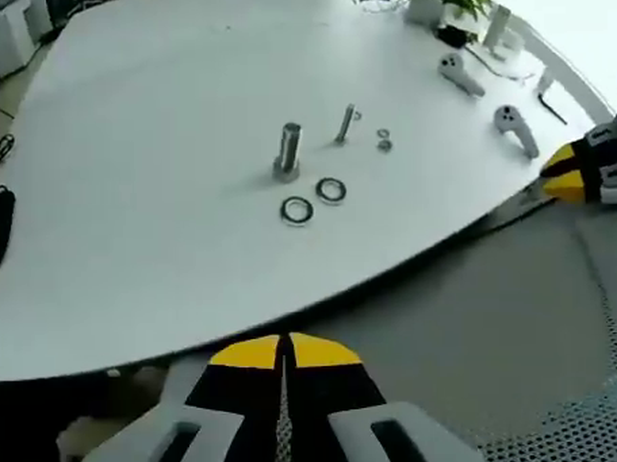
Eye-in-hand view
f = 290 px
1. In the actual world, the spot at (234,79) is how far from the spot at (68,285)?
My estimate is 15.1 in.
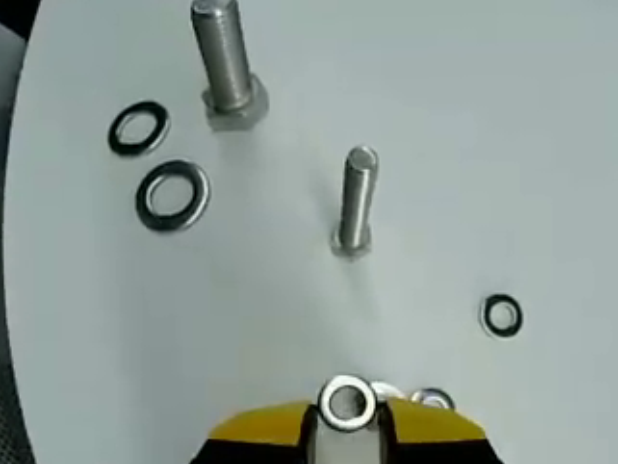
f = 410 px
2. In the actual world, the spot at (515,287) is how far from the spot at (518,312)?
My estimate is 0.4 in.
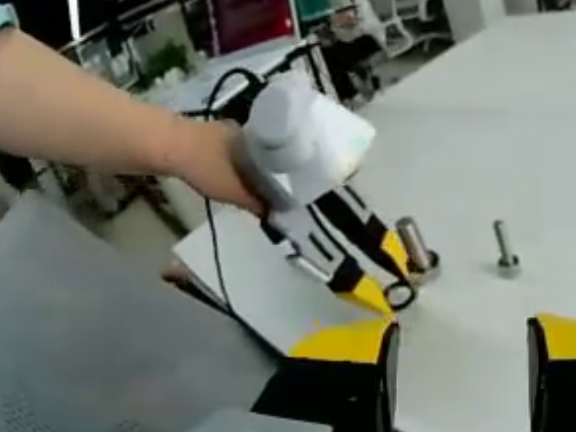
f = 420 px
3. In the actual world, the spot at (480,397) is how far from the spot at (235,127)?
My estimate is 10.4 in.
